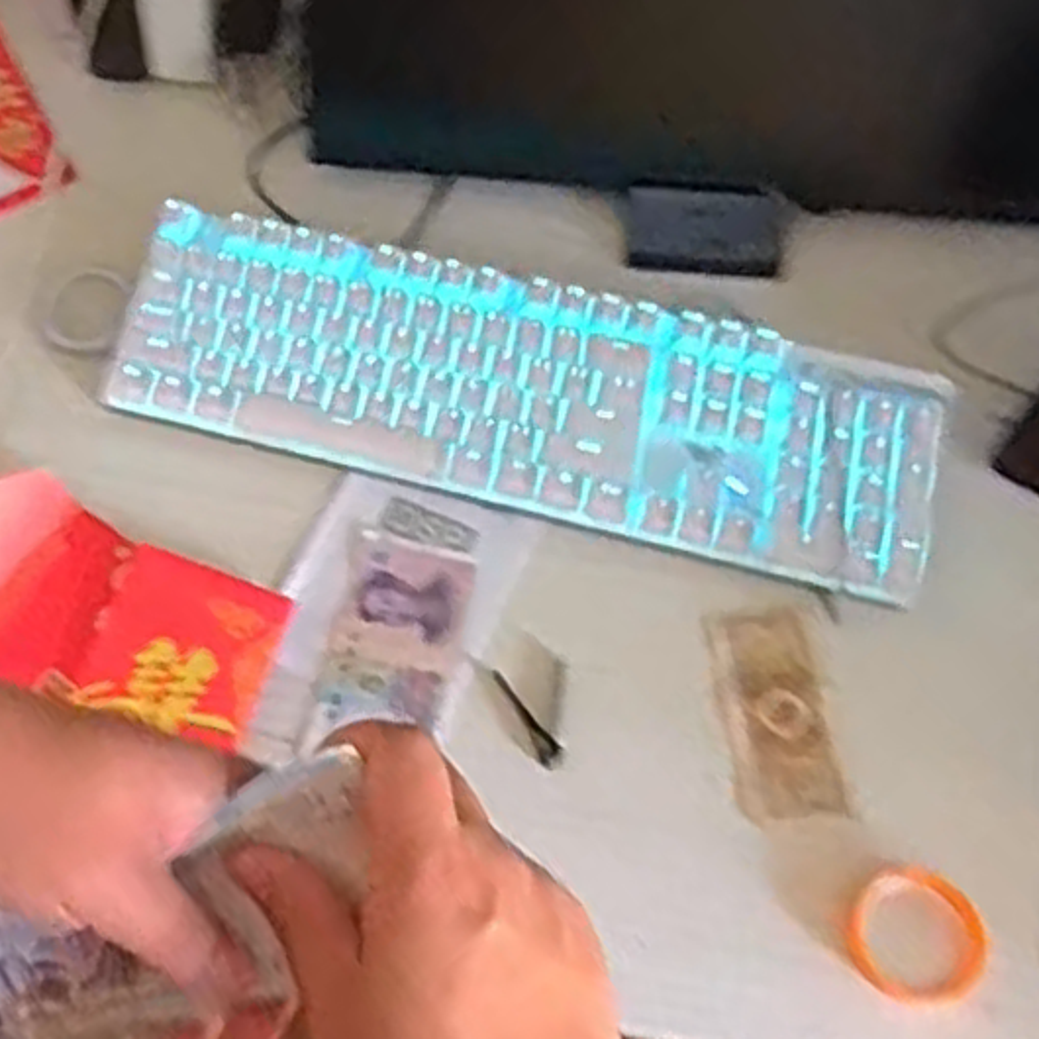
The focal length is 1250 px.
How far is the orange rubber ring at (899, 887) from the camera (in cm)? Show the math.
Edge pixels: (843, 935), (989, 935)
Physical size ≈ 6.5 cm
Size in the image = 989 - 843 = 146 px
Depth = focal length * physical size / size in the image = 1250 * 6.5 / 146 = 55.7 cm
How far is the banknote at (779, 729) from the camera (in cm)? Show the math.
Edge pixels: (757, 609), (797, 818)
Physical size ≈ 10.3 cm
Size in the image = sqrt((797 - 757)^2 + (818 - 609)^2) = 213 px
Depth = focal length * physical size / size in the image = 1250 * 10.3 / 213 = 60.4 cm
